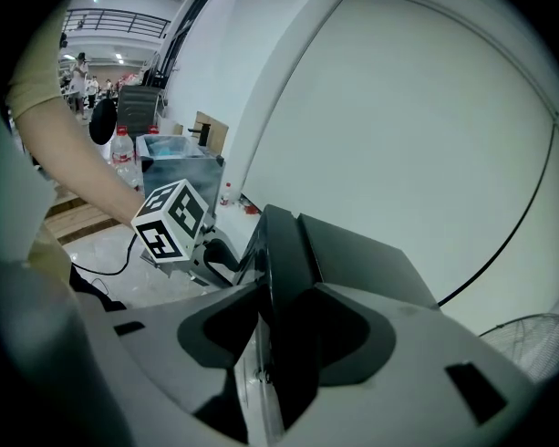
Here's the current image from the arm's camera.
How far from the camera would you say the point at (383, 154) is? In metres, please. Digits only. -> 0.557
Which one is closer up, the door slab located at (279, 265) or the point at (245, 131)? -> door slab located at (279, 265)
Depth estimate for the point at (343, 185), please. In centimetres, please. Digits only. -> 73.3
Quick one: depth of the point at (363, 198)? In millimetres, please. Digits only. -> 687
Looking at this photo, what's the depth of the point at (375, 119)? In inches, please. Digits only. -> 20.4
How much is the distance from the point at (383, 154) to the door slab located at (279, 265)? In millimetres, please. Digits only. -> 796
